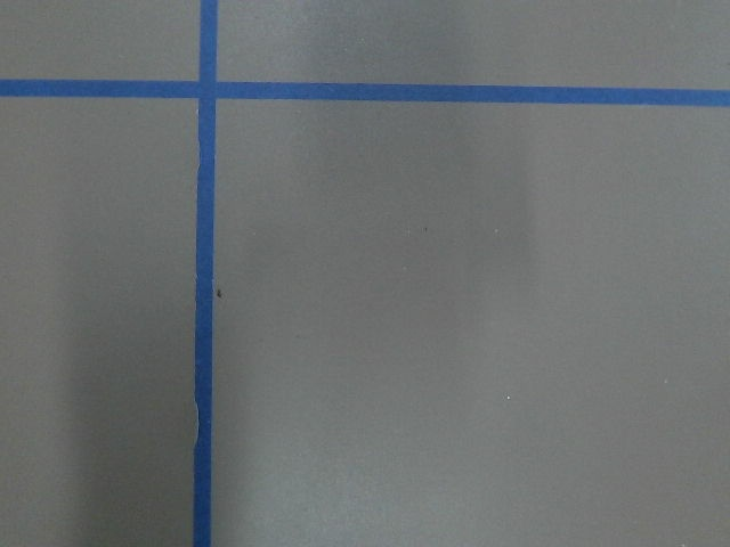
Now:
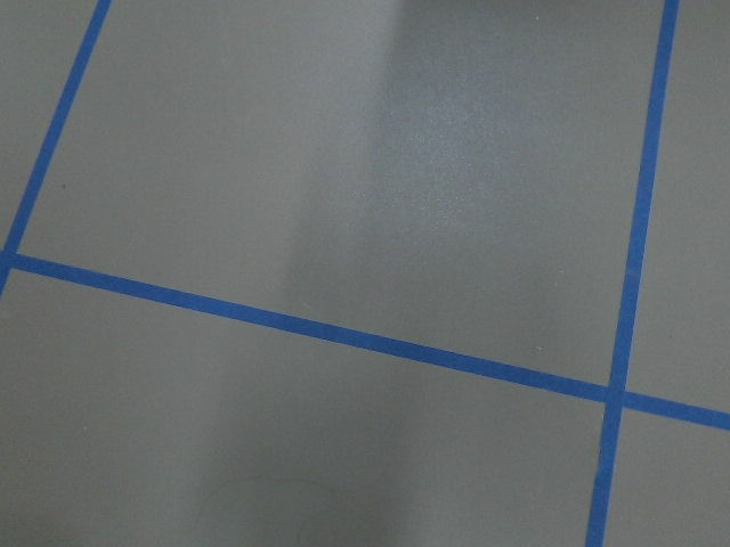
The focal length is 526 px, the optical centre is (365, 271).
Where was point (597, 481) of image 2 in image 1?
[200, 176]
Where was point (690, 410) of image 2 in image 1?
[285, 87]
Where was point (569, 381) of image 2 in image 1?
[158, 82]
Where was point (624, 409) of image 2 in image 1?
[218, 100]
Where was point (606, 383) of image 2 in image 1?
[196, 78]
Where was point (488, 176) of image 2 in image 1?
out of view
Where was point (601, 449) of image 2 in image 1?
[200, 144]
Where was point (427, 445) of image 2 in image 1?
[20, 178]
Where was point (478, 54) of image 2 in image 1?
out of view
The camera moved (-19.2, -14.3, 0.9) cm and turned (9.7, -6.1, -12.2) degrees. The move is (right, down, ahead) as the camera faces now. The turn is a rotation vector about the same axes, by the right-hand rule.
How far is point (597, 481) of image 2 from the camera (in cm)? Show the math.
Same point in image 1: (200, 176)
Lens distortion: small
Corrected for the turn = (200, 176) rotated by (-9.7, 6.1, 12.2) degrees = (275, 241)
Disparity in x = 275 - 597 = -322 px
Pixels from centre = 275 - 365 = -90 px
Depth = (focal length * move right - pixels from centre * move ahead) / disparity = (526 * (-19.2) - (-90) * 0.9) / (-322) = (-10099.2 - (-81)) / (-322) = -10018.2 / (-322) = 31.1 cm
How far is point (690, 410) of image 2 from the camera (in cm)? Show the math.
Same point in image 1: (285, 87)
Lens distortion: small
Corrected for the turn = (285, 87) rotated by (-9.7, 6.1, 12.2) degrees = (373, 176)
Disparity in x = 373 - 690 = -317 px
Pixels from centre = 373 - 365 = 8 px
Depth = (focal length * move right - pixels from centre * move ahead) / disparity = (526 * (-19.2) - 8 * 0.9) / (-317) = (-10099.2 - 7.2) / (-317) = -10106.4 / (-317) = 31.9 cm
